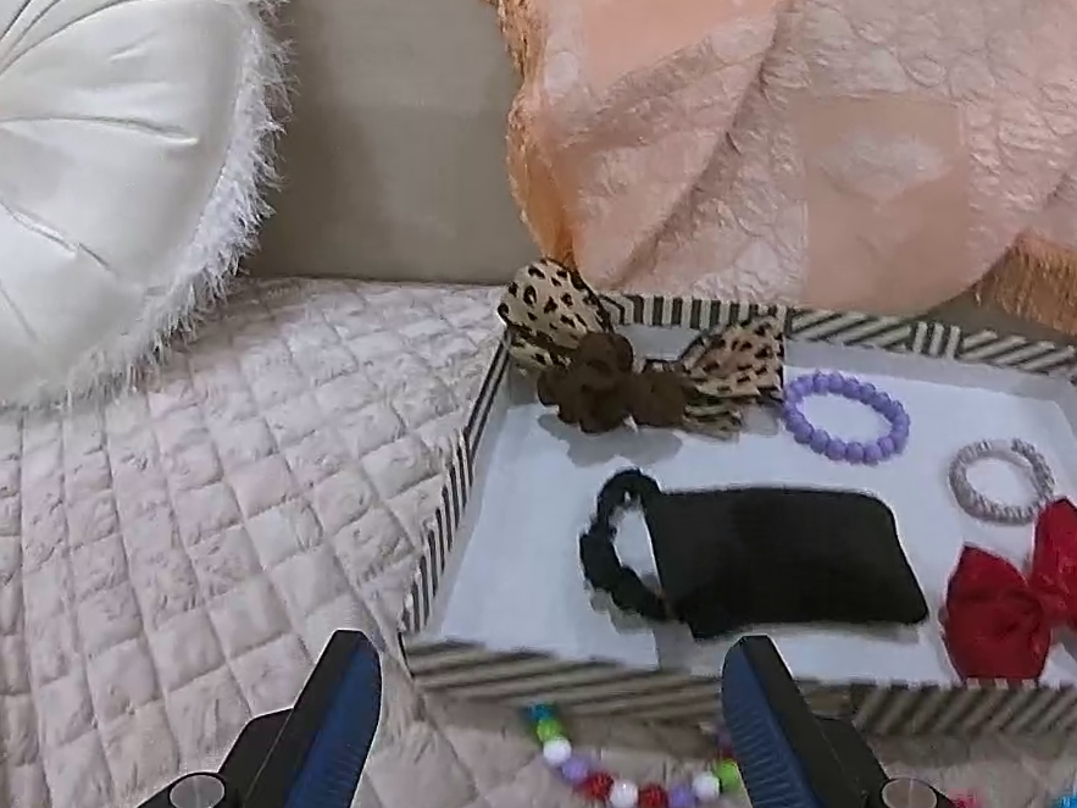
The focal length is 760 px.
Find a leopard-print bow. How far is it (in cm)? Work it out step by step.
Location: (560, 327)
Opposite edges: (506, 330), (777, 399)
Apparent size = √((777 - 506)² + (399 - 330)²) = 280 px
Physical size ≈ 13.7 cm
Distance = focal length · physical size / apparent size = 760 · 13.7 / 280 = 37.2 cm
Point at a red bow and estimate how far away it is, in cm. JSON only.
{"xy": [1000, 620], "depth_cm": 25.1}
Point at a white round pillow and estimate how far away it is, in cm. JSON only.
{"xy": [66, 123], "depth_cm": 33.1}
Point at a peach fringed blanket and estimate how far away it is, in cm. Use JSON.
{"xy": [872, 20], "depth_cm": 34.2}
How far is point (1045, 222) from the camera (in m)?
0.357
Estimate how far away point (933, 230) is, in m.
0.375
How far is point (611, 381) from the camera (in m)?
0.324
